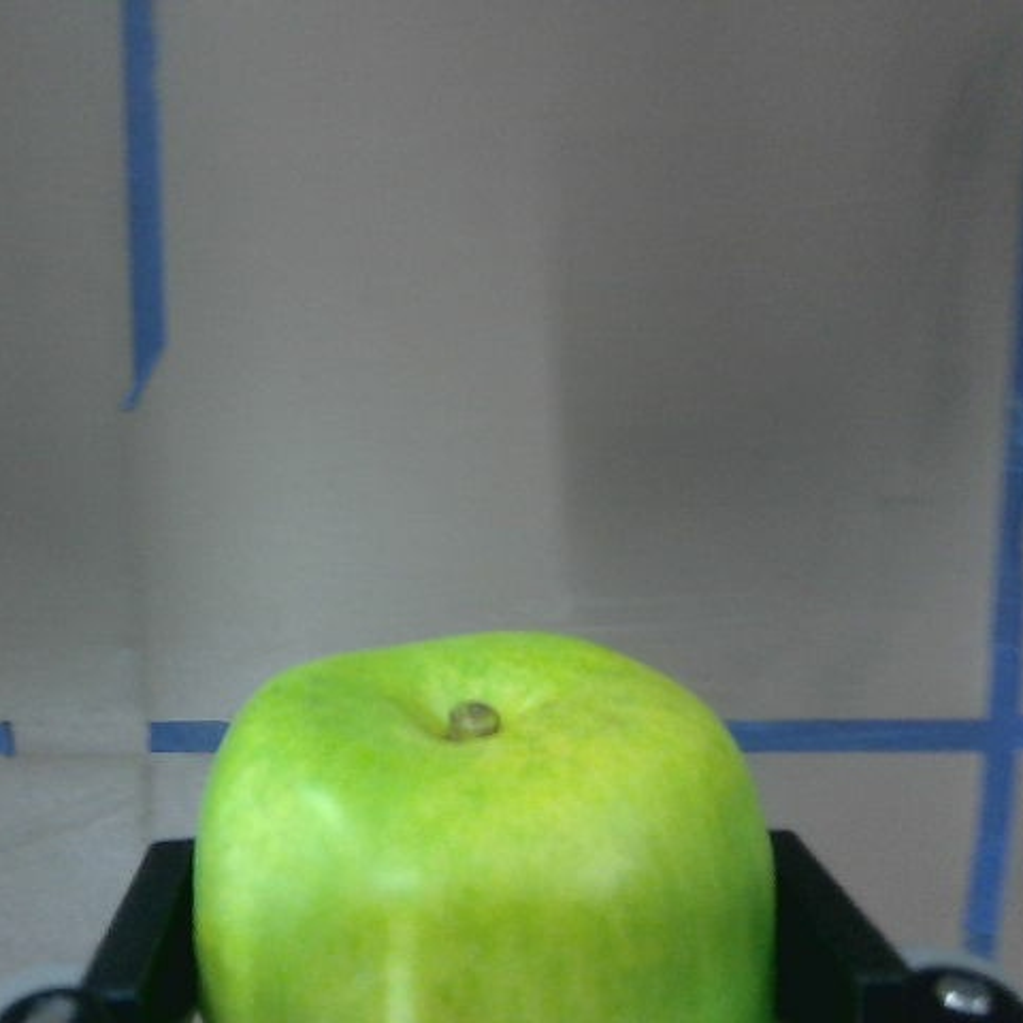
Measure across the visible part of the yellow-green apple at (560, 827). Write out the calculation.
True span ≈ 8.3 cm
Opposite edges: (199, 827), (764, 827)
Span in the image = 764 − 199 = 565 px
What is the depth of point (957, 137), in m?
0.260
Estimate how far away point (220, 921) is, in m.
0.136
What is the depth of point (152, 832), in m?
0.306
